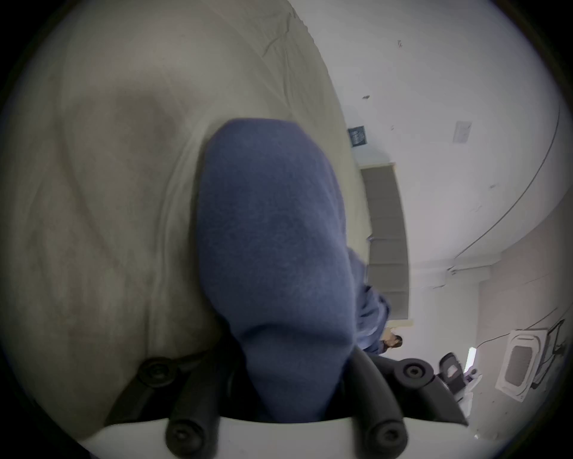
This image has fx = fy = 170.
<question>Estimate the true distance between the spot at x=396, y=146 and the spot at x=399, y=195. I need it in cm. Round it.</question>
<answer>39</answer>
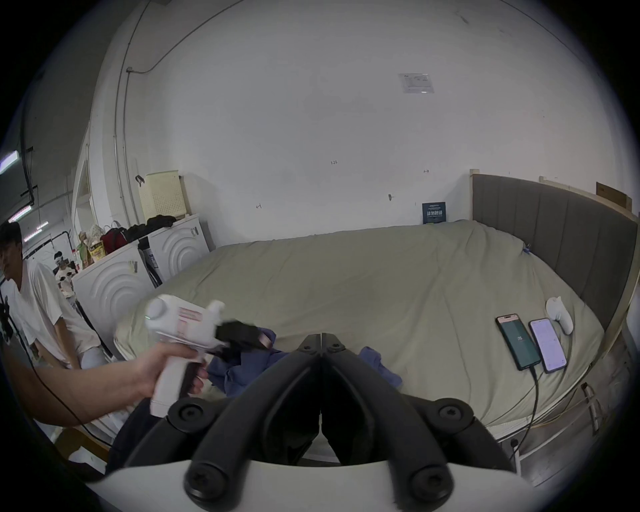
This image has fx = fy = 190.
<question>Estimate the true distance between the spot at x=283, y=196 and the spot at x=184, y=339. I need it in cm. Round it.</question>
<answer>126</answer>
